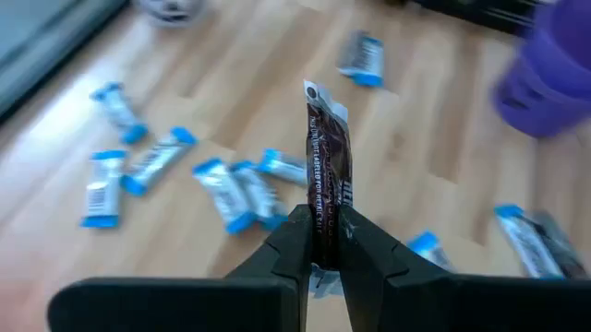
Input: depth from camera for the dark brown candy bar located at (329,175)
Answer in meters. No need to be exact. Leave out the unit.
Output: 0.10
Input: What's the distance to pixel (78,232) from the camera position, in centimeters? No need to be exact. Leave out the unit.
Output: 32
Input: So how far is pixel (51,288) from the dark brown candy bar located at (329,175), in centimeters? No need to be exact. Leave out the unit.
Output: 34
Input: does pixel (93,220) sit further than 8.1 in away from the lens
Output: Yes
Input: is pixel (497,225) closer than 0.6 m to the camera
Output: Yes
